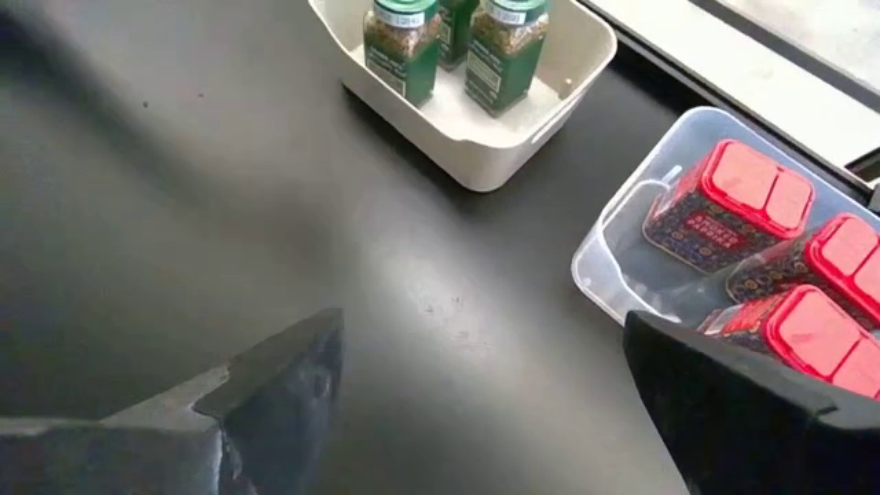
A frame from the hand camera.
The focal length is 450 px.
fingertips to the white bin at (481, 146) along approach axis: 19.3 centimeters
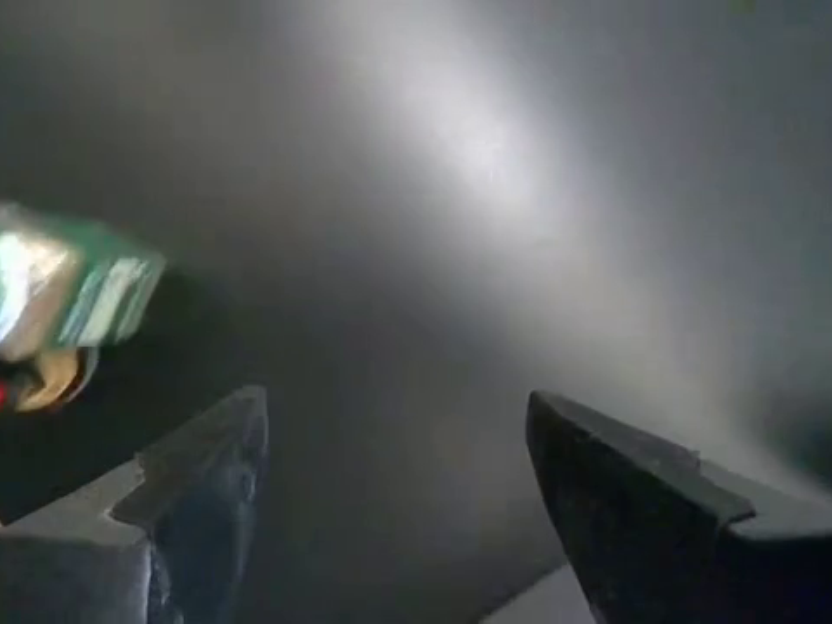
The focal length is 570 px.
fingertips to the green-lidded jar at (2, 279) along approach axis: 5.8 centimeters
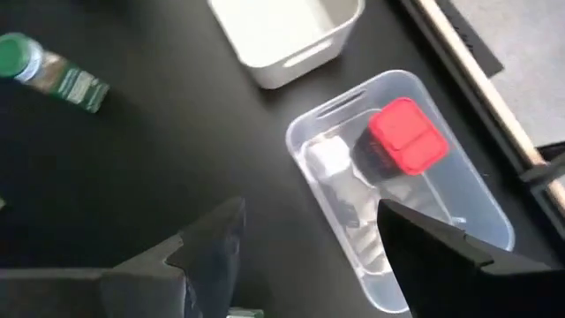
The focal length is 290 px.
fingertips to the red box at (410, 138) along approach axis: 15.3 centimeters
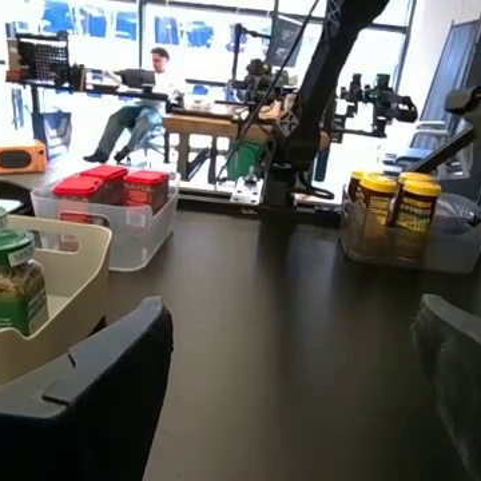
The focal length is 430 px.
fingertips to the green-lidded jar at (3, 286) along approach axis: 18.2 centimeters
